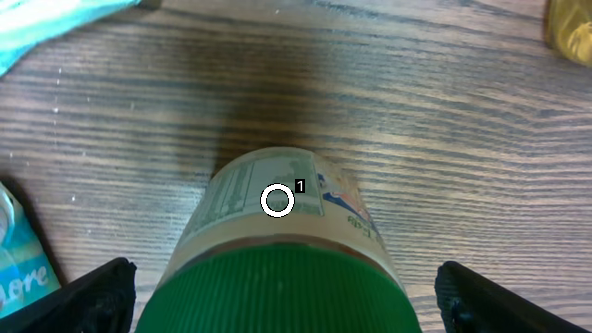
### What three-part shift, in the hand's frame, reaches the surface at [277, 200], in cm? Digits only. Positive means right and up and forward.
(-0.4, 3.0, -0.4)

